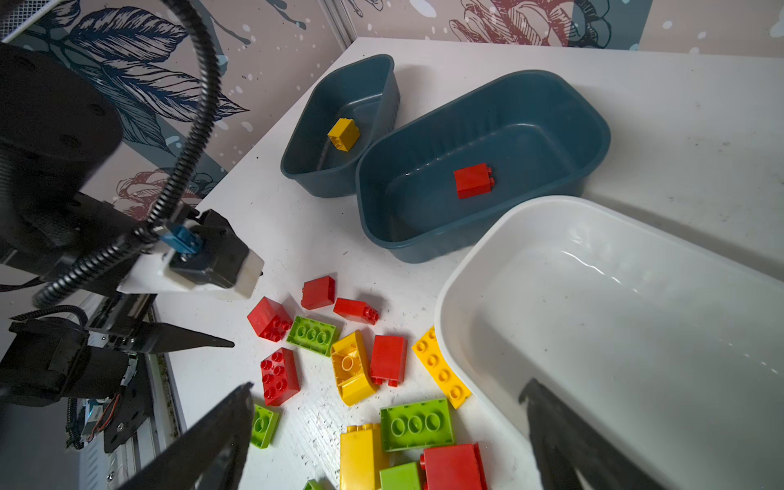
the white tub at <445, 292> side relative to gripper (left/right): Right.
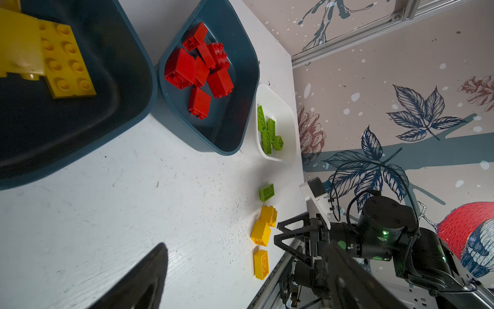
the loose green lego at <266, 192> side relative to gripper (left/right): Right.
